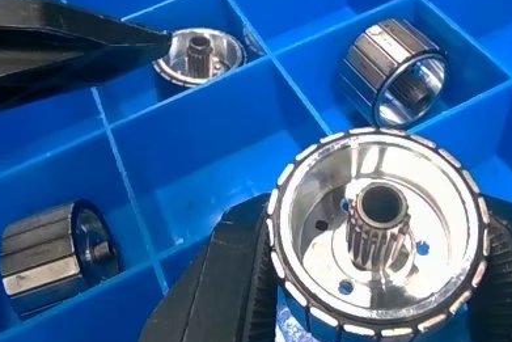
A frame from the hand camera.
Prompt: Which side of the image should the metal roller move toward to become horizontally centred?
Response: left

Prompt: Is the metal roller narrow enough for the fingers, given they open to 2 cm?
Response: no

